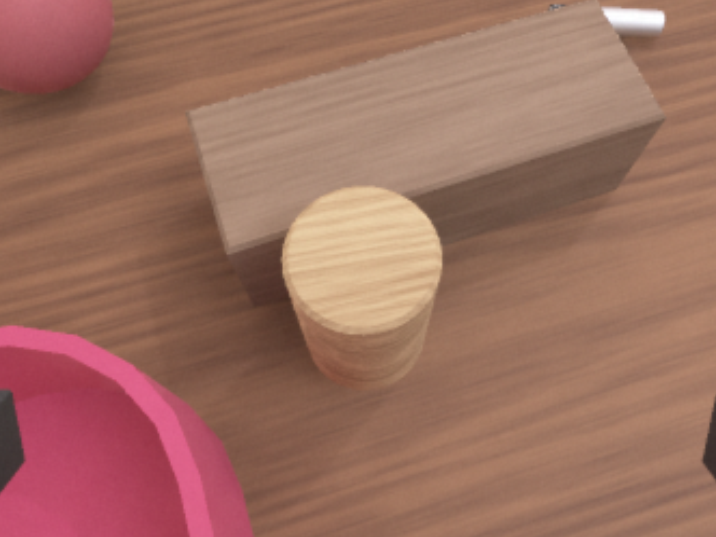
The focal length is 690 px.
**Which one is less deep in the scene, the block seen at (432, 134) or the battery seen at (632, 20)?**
The block.

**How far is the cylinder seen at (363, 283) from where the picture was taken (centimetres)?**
16.2 centimetres.

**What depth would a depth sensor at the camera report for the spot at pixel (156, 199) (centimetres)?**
24.8 centimetres.

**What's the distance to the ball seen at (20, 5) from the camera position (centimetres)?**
21.8 centimetres.

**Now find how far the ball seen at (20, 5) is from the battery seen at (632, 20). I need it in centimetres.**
21.5 centimetres.

